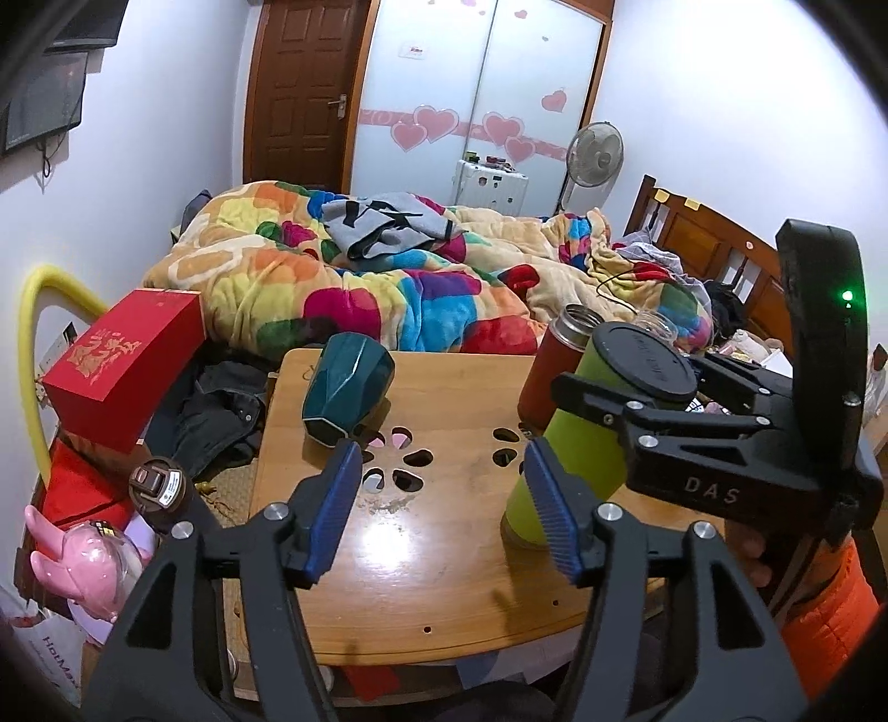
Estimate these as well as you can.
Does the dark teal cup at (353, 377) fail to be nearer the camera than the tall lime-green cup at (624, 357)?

Yes

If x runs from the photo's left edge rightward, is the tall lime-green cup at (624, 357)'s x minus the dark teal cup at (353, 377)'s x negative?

No

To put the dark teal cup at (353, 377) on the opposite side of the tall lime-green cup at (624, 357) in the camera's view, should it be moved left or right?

Right

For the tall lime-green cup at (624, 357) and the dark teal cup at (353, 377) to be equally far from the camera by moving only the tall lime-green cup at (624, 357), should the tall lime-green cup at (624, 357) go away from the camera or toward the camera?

Away from the camera

